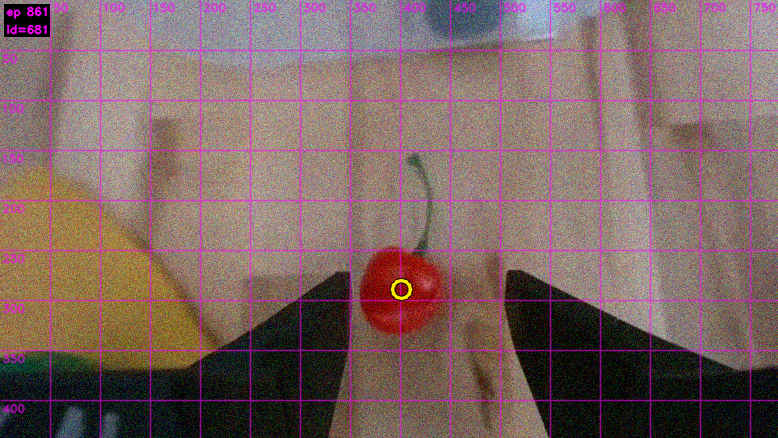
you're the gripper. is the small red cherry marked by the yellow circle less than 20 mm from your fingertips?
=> yes
